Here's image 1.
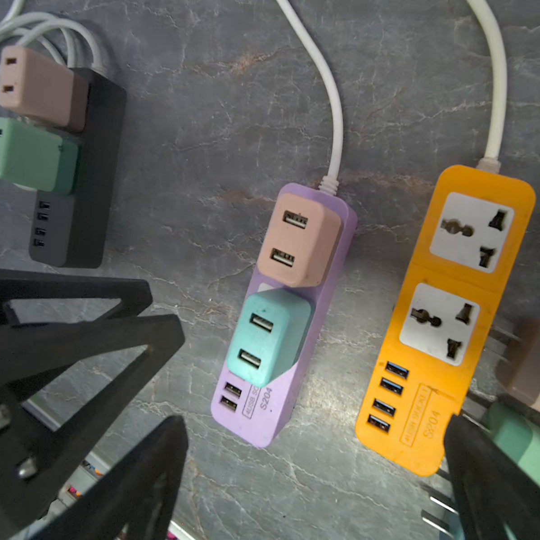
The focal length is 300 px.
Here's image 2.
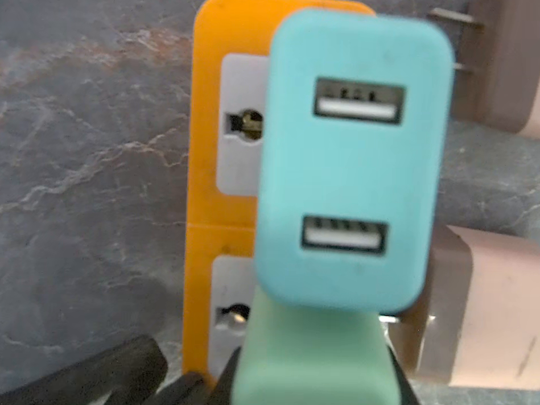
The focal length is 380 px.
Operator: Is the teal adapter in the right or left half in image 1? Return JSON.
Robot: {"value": "left"}
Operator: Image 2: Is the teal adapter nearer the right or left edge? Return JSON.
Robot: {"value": "right"}
